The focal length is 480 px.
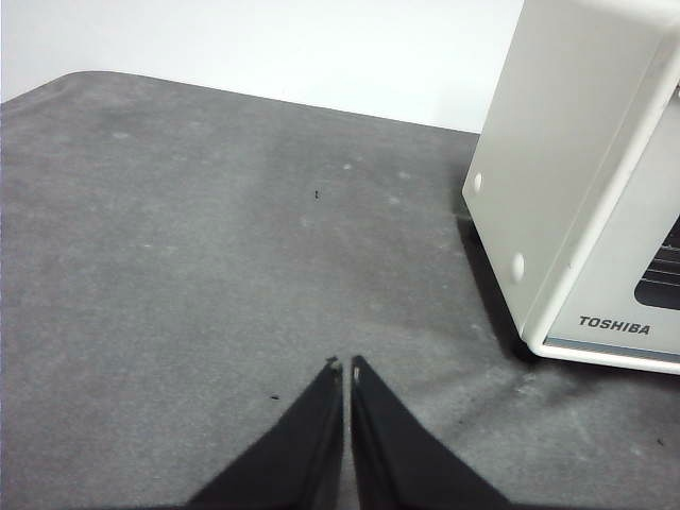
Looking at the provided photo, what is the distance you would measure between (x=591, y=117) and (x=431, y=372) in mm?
161

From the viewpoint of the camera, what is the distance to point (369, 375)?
0.107 metres

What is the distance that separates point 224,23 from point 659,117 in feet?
1.890

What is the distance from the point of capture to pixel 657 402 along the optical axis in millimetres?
296

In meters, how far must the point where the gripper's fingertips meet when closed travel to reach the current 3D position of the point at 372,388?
0.024

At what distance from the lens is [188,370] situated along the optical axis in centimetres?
26.1

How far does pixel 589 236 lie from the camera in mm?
233

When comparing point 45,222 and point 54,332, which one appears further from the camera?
point 45,222

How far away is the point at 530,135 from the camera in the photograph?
305 millimetres

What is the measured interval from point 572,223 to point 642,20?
0.304 feet

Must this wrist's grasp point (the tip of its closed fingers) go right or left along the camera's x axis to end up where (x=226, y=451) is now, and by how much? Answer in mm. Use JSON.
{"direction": "left", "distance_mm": 57}

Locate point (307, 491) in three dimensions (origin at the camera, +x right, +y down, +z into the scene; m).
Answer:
(-0.006, 0.034, 0.070)

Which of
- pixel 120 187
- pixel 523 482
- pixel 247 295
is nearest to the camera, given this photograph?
pixel 523 482

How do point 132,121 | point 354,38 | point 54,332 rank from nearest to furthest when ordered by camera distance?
point 54,332, point 132,121, point 354,38

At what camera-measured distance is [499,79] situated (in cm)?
38.0

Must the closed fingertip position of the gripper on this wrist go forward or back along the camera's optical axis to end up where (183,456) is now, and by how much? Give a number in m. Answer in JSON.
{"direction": "forward", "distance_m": 0.097}

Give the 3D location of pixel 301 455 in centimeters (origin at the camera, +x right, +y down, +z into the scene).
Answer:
(-0.7, 3.2, 7.7)

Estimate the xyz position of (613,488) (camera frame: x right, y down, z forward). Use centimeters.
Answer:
(13.2, 11.6, 24.1)

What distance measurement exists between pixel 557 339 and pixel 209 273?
0.224m

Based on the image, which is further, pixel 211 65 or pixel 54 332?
pixel 211 65

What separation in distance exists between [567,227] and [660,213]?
4.0 cm

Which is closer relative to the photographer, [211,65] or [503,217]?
[503,217]

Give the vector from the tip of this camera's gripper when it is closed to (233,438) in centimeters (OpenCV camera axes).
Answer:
(-5.6, 5.8, 10.8)

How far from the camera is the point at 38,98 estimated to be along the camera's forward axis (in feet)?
1.794

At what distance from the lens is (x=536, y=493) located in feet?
0.758

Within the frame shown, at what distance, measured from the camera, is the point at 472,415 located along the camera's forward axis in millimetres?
264

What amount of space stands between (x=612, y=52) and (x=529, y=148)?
83 mm
